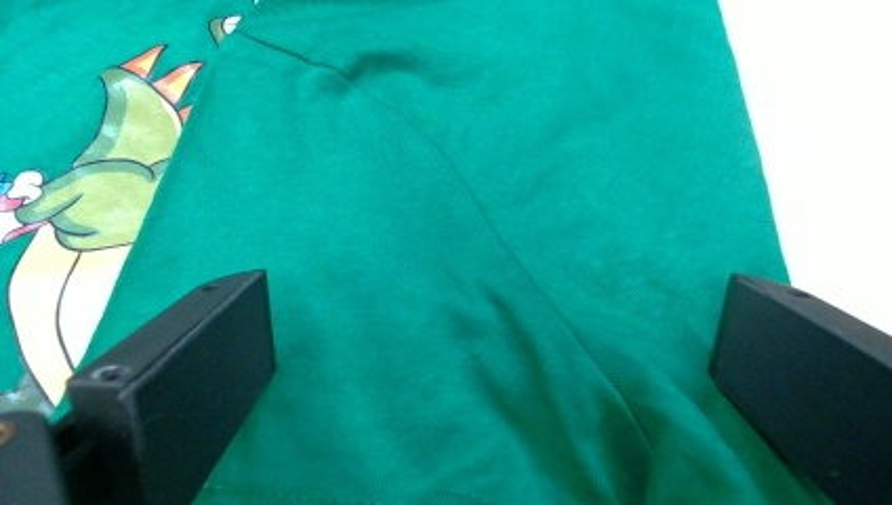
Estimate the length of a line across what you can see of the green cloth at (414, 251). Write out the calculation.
Real size ≈ 14.4 cm
Endpoints: (131, 253), (778, 250)
Apparent size = √((778 - 131)² + (253 - 250)²) = 647 px
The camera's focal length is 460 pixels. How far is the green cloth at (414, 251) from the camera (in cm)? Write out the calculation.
Depth = focal length · real size / apparent size = 460 · 14.4 / 647 = 10.2 cm
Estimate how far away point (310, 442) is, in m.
0.079
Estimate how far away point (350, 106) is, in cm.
12.3
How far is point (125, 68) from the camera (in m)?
0.138
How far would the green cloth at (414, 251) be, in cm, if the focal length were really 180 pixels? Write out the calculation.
Depth = focal length · real size / apparent size = 180 · 14.4 / 647 = 4.0 cm
